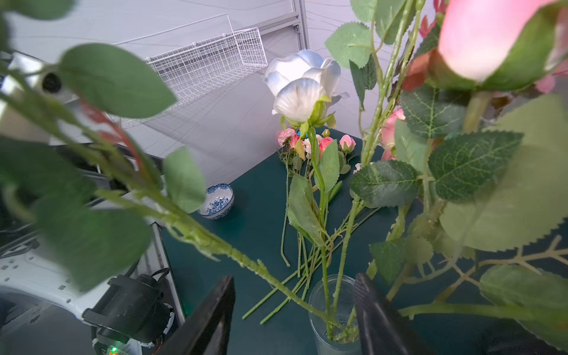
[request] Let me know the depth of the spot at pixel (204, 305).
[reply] 80 millimeters
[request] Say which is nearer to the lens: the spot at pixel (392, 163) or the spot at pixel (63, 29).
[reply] the spot at pixel (392, 163)
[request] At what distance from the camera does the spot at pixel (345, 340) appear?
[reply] 203 millimeters
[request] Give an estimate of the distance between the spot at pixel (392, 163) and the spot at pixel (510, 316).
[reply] 91 millimeters
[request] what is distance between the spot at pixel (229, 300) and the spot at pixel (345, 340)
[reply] 174 millimeters
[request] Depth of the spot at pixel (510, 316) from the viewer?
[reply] 100 millimeters
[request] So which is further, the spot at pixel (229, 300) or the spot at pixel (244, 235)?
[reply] the spot at pixel (244, 235)
